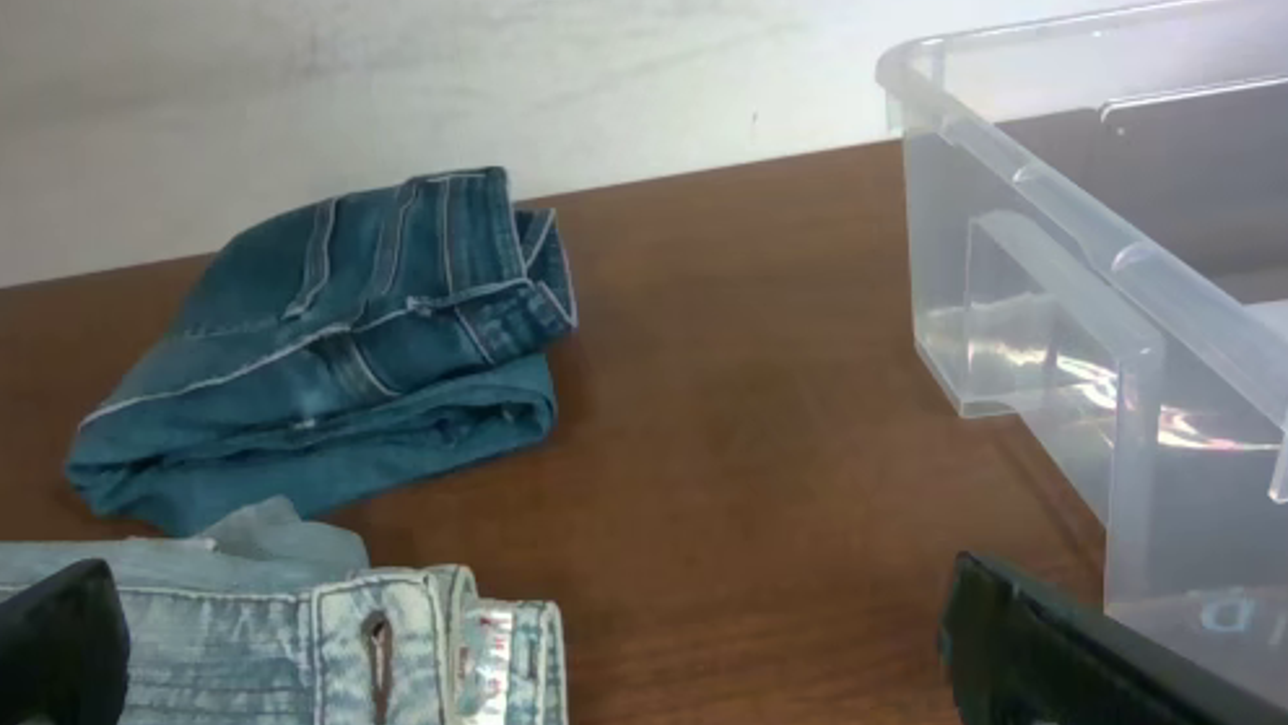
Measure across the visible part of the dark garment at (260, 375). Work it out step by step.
True size ≈ 23.5 cm
Edges: (75, 436), (567, 277)
Apparent size = √((567 − 75)² + (436 − 277)²) = 517 px
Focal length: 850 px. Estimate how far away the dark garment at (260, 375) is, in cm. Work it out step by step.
Distance = focal length × true size ÷ apparent size = 850 × 23.5 ÷ 517 = 38.6 cm
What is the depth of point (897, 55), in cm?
34.5
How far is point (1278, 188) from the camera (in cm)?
37.6
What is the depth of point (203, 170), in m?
0.622
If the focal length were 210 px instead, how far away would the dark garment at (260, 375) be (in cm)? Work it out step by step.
Distance = focal length × true size ÷ apparent size = 210 × 23.5 ÷ 517 = 9.5 cm
